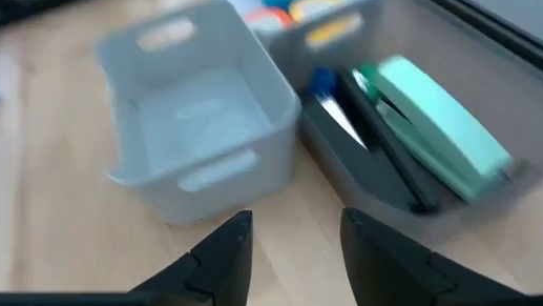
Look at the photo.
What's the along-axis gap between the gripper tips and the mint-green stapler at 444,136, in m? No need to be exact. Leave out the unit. 0.14
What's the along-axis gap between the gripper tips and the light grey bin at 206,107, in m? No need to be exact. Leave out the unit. 0.26
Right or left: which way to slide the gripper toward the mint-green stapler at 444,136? right
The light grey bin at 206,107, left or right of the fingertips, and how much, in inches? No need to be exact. 3 left
